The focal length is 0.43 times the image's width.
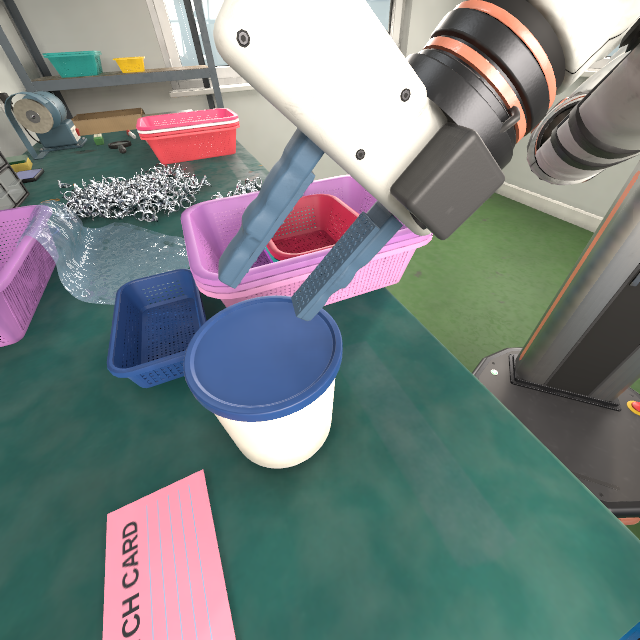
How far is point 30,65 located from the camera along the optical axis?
1613 mm

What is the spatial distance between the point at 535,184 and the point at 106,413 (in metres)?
2.949

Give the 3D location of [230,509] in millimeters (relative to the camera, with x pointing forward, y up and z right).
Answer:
(240, -153, -72)

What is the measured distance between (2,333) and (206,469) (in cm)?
33.6

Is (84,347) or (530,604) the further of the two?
(84,347)

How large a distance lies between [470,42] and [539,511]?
11.84 inches

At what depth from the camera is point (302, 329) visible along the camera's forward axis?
0.763ft

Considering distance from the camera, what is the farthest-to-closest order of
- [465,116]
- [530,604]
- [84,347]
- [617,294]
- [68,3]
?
[68,3] → [617,294] → [84,347] → [530,604] → [465,116]

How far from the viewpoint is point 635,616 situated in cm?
18.7

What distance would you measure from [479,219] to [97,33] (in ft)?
8.724

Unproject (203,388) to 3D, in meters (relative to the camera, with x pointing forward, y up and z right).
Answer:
(0.196, -0.045, -0.076)

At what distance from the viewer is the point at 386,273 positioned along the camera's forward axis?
0.418 meters

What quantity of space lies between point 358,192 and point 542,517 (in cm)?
48.2

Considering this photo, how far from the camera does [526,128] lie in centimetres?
13.5

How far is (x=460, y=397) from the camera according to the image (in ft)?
1.001

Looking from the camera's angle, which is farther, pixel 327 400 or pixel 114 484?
pixel 114 484

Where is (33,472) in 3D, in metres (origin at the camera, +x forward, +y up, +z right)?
(0.268, -0.137, -0.258)

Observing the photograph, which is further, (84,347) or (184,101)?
(184,101)

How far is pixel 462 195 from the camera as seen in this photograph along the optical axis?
0.128 metres

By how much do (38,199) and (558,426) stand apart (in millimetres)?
1511

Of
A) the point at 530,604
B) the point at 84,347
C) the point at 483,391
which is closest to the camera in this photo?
the point at 530,604

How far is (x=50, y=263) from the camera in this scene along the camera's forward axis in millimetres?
513

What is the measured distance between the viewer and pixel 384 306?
0.414 metres
